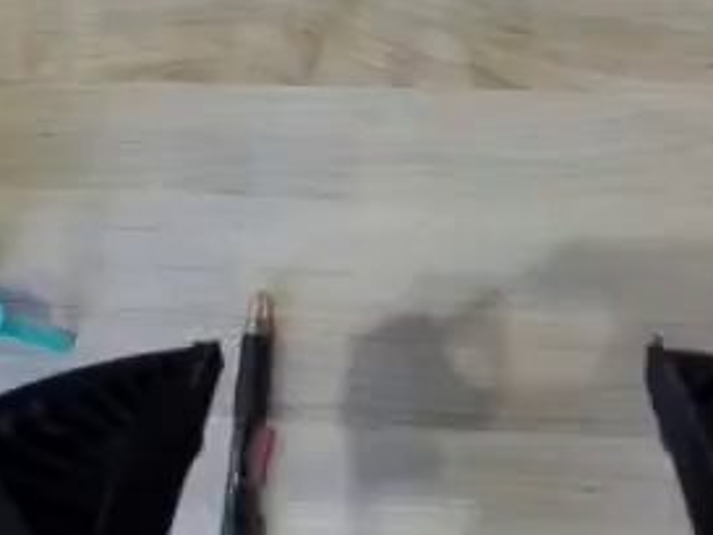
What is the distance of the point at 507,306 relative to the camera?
1.245ft

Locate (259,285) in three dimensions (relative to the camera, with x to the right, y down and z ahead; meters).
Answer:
(-0.039, 0.008, 0.395)

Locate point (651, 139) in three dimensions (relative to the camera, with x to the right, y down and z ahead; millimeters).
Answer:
(118, -51, 376)

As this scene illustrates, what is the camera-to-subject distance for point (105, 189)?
407 millimetres

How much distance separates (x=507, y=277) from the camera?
38.0 centimetres

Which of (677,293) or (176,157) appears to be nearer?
(677,293)

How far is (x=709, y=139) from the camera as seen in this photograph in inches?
14.66

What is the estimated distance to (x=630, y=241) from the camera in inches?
14.73

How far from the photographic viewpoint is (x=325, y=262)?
39.2 centimetres

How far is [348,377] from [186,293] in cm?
7.5

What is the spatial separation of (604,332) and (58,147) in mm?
238

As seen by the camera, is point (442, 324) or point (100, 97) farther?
point (100, 97)

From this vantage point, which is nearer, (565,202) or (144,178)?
(565,202)

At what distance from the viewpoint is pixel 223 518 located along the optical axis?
0.389m

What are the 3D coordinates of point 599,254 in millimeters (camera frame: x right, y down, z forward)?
(97, -5, 376)

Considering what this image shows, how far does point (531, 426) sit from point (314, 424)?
0.087 metres

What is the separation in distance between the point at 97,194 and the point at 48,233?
0.027m

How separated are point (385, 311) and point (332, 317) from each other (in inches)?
0.84

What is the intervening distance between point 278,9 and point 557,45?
11.6 centimetres

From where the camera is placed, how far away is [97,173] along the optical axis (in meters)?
0.408

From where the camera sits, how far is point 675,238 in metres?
0.372
